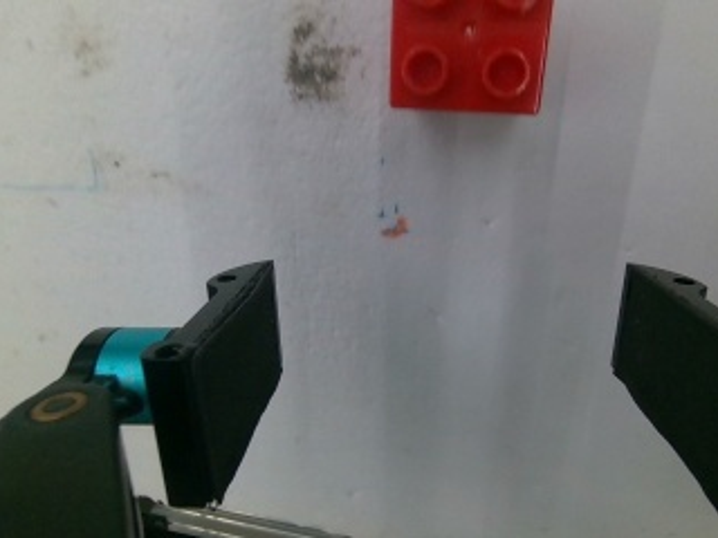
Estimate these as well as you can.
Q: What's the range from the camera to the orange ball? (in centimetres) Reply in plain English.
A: No orange ball in view, so I can't say.
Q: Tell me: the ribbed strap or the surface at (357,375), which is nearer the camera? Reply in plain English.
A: There isn't a ribbed strap in this view.
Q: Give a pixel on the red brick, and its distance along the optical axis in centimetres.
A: (470,54), 9.7 centimeters
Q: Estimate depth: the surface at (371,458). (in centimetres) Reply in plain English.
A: The surface at (371,458) appears at a camera distance of 18.6 centimeters.
